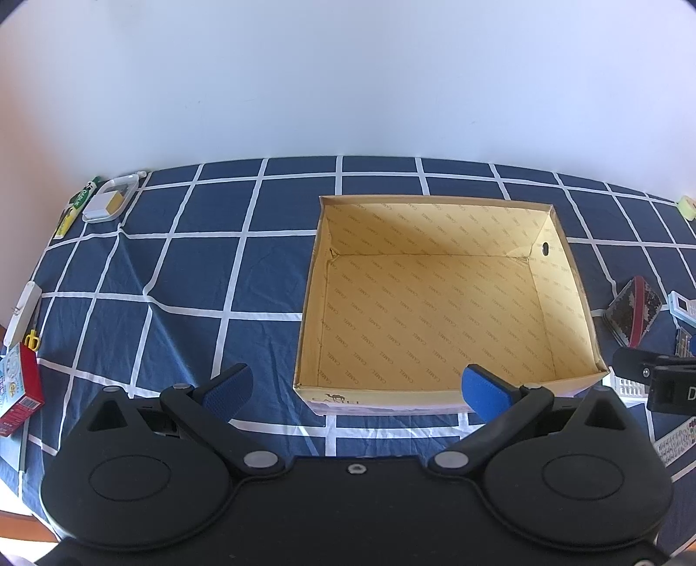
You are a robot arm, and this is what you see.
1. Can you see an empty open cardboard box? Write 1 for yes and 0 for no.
1
